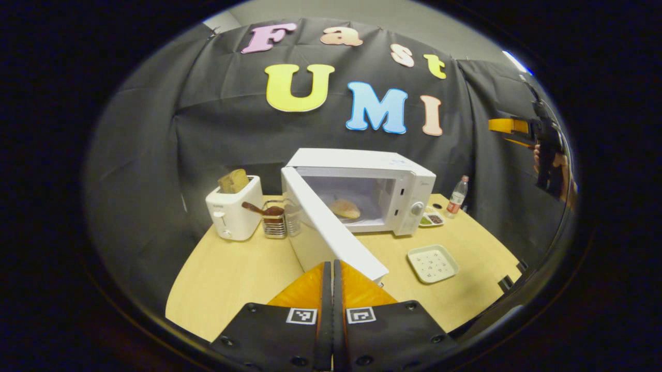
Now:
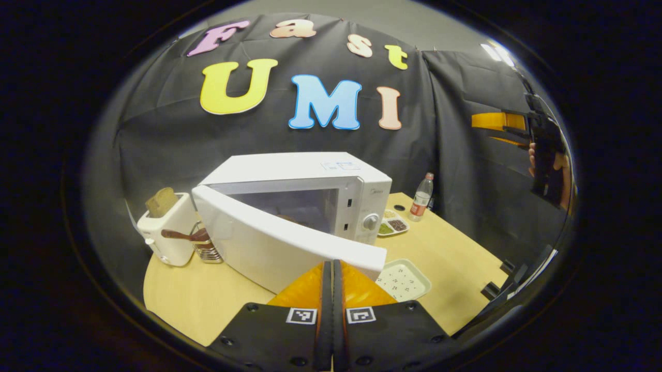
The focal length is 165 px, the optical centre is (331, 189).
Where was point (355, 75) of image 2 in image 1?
[401, 84]
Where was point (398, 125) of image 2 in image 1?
[439, 131]
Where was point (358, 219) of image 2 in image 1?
[407, 205]
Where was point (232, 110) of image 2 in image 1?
[297, 108]
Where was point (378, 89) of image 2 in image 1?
[422, 98]
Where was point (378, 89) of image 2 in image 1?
[422, 97]
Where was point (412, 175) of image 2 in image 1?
[450, 178]
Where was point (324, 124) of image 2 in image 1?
[375, 127]
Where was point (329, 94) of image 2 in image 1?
[380, 100]
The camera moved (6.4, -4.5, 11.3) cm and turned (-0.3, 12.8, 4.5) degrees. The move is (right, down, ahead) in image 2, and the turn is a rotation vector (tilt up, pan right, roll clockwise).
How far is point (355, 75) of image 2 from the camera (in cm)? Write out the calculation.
Same point in image 1: (401, 84)
Lens distortion: too large to triangulate
Estimated depth ≈ 69.1 cm
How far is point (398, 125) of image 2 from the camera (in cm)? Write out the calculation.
Same point in image 1: (439, 131)
Lens distortion: too large to triangulate
Estimated depth ≈ 89.6 cm
